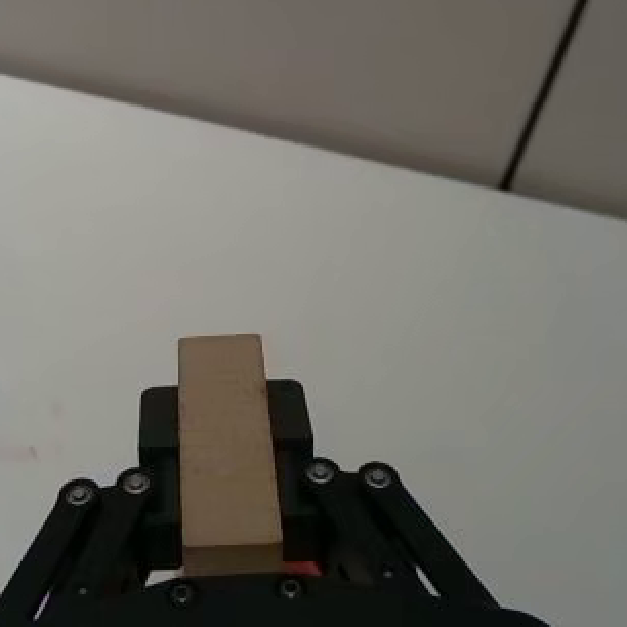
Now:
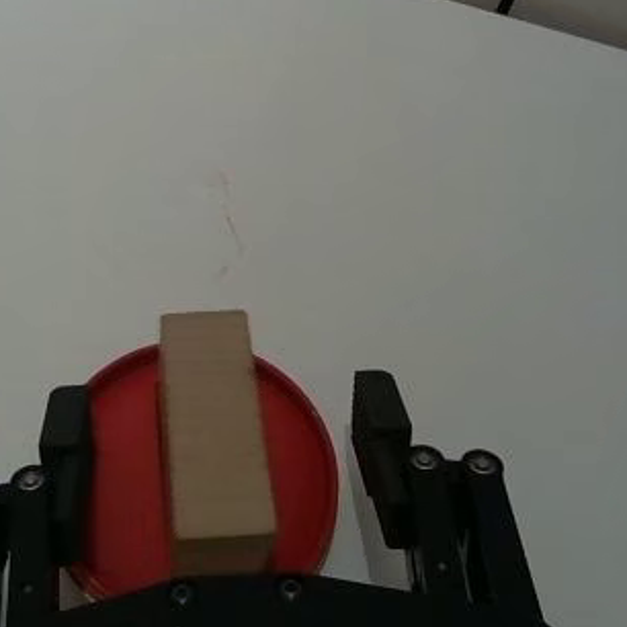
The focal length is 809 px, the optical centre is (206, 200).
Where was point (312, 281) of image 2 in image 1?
[358, 446]
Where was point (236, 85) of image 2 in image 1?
[274, 268]
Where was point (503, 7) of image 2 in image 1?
[505, 184]
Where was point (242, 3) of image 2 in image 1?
[272, 192]
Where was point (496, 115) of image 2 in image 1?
[504, 284]
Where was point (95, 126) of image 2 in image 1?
[155, 312]
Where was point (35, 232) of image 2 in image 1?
[111, 413]
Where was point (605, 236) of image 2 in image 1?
[612, 390]
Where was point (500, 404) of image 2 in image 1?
[537, 554]
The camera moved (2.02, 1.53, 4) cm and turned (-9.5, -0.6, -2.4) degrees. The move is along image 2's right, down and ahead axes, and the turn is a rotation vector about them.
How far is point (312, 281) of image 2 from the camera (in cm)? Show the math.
Match in image 1: (358, 446)
Lens distortion: small
With the camera's turn undone = (358, 446) rotated by (9.5, 0.6, 2.4) degrees = (354, 312)
Shift in x = 354 - 312 = 42 px
Pixels from centre = 354 - 206 = 148 px
Depth = (focal length * move right - pixels from centre * move ahead) / shift = (809 * 2.02 - 148 * 4) / 42 = (1634.18 - 592) / 42 = 1042.18 / 42 = 24.8 cm
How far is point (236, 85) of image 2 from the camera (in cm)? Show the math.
Match in image 1: (274, 268)
Lens distortion: small
With the camera's turn undone = (274, 268) rotated by (9.5, 0.6, 2.4) degrees = (282, 137)
Shift in y = 137 - 85 = 52 px
Pixels from centre = 137 - 200 = -63 px
Depth = (focal length * move down - pixels from centre * move ahead) / shift = (809 * 1.53 - (-63) * 4) / 52 = (1237.77 - (-252)) / 52 = 1489.77 / 52 = 28.6 cm
